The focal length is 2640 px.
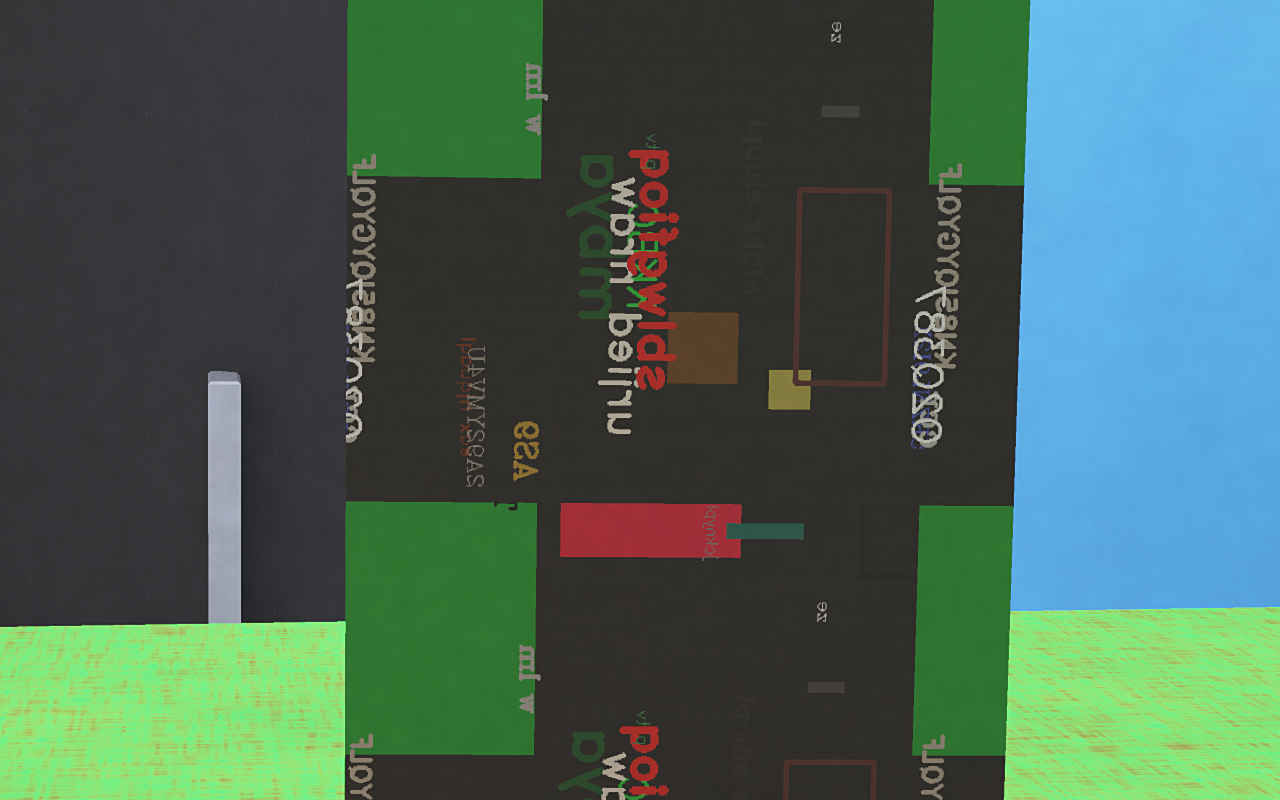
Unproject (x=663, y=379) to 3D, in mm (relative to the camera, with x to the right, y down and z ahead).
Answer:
(3, -3, 359)

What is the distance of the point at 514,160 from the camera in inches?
13.96

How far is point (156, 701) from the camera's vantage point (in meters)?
0.612

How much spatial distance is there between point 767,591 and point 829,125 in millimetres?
64

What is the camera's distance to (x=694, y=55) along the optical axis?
35.5cm

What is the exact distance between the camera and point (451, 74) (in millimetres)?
353

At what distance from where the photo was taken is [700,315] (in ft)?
1.177

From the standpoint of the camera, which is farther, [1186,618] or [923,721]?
[1186,618]

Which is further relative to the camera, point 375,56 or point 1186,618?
point 1186,618

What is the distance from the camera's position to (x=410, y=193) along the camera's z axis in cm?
35.4

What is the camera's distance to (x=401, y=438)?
358 mm

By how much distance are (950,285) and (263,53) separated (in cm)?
326.0

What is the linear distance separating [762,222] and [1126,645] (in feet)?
1.200

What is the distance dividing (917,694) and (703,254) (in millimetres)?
68

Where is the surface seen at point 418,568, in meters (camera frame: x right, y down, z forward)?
(-0.030, 0.023, 0.360)

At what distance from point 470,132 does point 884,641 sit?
90 mm

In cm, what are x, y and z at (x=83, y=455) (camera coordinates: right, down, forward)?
(-79.6, 7.9, 377.0)

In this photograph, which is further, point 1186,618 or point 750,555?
point 1186,618

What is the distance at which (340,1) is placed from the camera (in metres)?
3.470

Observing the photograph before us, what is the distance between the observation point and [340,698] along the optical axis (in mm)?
618

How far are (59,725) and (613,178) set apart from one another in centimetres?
28.3
